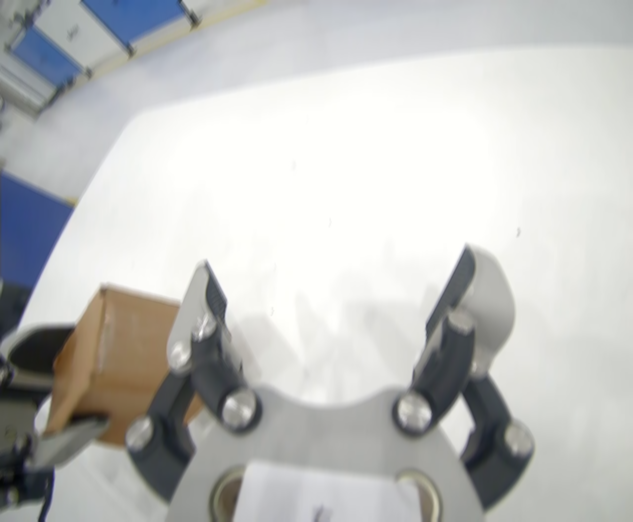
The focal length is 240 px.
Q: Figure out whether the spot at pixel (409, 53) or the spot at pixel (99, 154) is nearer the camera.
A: The spot at pixel (409, 53).
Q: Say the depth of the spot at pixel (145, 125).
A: Approx. 50 cm.
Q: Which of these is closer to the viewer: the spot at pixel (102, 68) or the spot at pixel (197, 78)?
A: The spot at pixel (197, 78).
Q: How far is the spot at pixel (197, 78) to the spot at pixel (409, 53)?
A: Approx. 181 cm.
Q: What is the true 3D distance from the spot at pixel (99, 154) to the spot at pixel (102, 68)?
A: Approx. 256 cm.
